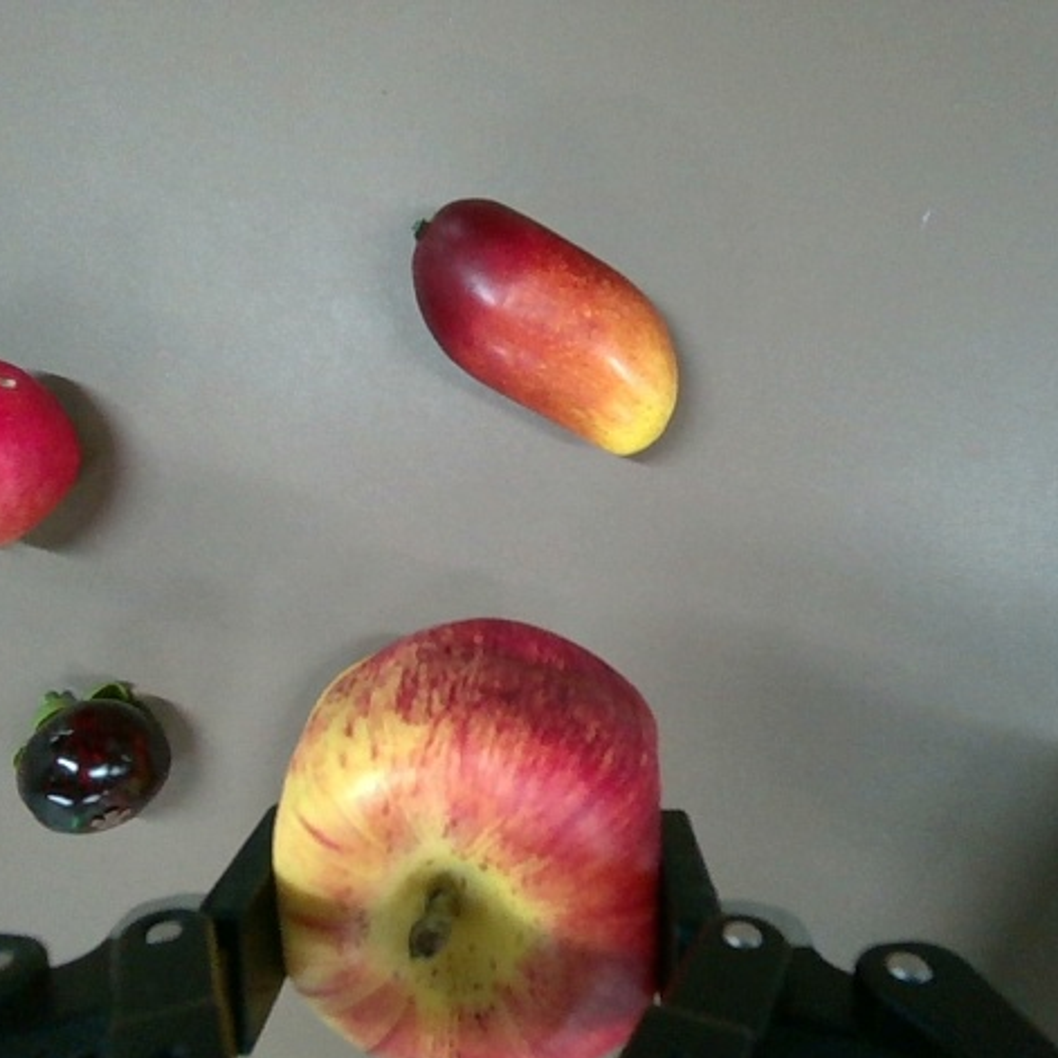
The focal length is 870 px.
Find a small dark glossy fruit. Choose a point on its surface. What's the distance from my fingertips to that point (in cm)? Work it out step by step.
Where the fingertips would meet: pixel (476, 877), depth: about 16.4 cm
Small dark glossy fruit: pixel (88, 760), depth: about 36.8 cm
Ahead = object depth - fingertip depth = 36.8 - 16.4 = 20.4 cm
Right of the fingertips: about -17.8 cm
Down from the fingertips: about 2.8 cm
Total distance = sqrt(ahead^2 + right^2 + down^2) = sqrt(20.4^2 + (-17.8)^2 + 2.8^2) = 27.2 cm
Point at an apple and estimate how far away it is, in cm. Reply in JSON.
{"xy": [468, 843], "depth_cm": 12.8}
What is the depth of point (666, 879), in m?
0.133
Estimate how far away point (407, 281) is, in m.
0.377
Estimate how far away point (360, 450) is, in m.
0.388
